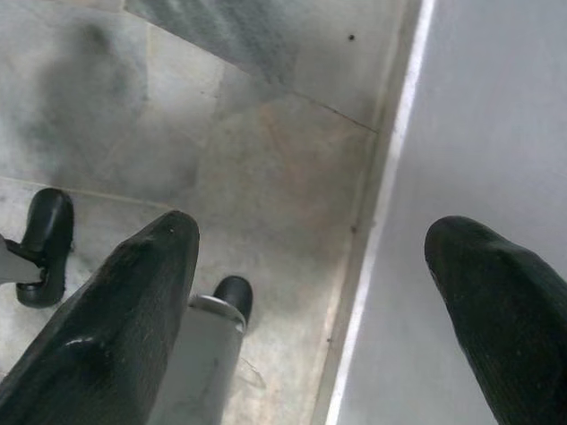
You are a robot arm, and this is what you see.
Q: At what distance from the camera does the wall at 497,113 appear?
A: 14.0 inches.
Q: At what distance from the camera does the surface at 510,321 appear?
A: 2.7 inches.
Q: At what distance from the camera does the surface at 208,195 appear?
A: 24.6 inches.
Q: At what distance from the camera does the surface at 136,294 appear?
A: 2.5 inches.
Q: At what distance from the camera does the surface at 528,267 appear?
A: 2.8 inches.
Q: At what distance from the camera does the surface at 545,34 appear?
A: 12.3 inches.
